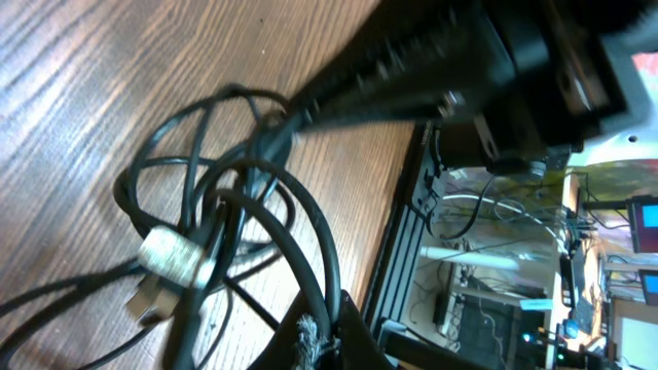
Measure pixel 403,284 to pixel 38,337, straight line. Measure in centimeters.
32.9 centimeters
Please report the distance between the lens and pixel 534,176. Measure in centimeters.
34.4 centimeters
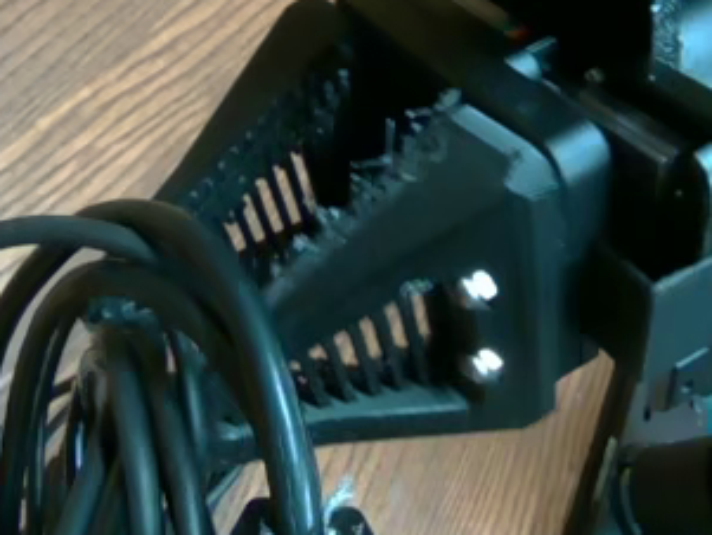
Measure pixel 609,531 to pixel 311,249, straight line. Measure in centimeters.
37.9 centimeters
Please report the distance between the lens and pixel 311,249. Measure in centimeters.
12.2 centimeters
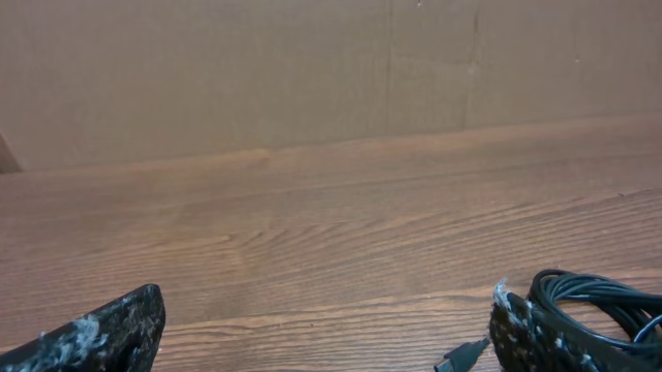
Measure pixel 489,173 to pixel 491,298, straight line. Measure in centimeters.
24.0 centimeters
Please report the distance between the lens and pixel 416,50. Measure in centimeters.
56.1 centimeters
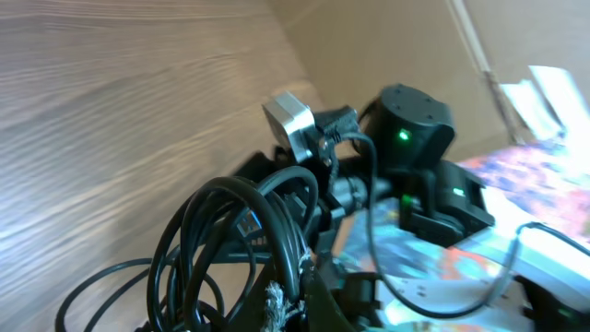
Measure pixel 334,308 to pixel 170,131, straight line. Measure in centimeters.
47.9 centimeters
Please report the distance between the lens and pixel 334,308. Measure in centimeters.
6.3 centimeters
